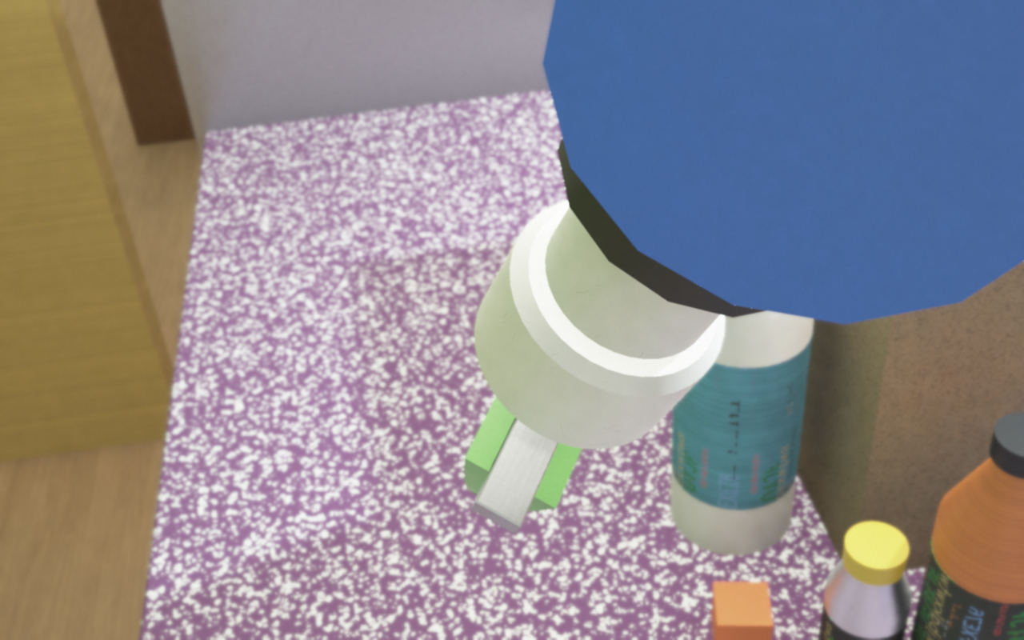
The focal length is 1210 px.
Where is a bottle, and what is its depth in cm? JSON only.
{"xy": [868, 587], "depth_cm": 59.2}
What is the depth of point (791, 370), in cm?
65.6
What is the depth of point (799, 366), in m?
0.661
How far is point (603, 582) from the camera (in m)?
0.728
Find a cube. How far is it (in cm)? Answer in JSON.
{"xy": [741, 611], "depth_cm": 66.7}
